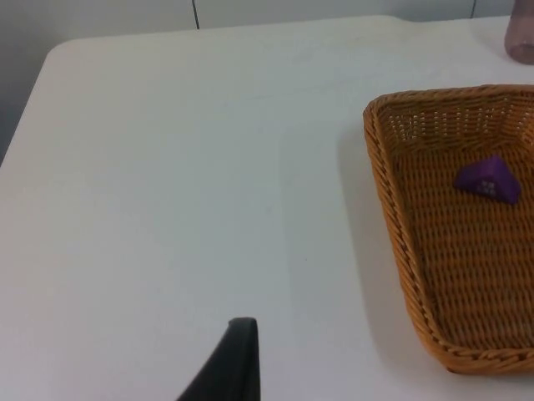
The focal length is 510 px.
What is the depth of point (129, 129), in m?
0.631
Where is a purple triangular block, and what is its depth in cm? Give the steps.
Position in the image: (488, 179)
Opposite edges: (485, 196), (496, 155)
Size in the image = sqrt((496 - 485)^2 + (196 - 155)^2) = 42 px
Real size ≈ 4.1 cm
Distance from the camera = focal length * real size / size in the image = 510 * 4.1 / 42 = 49.8 cm
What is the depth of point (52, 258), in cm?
50.5
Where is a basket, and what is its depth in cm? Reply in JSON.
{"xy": [464, 246], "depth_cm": 47.8}
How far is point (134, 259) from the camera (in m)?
0.498
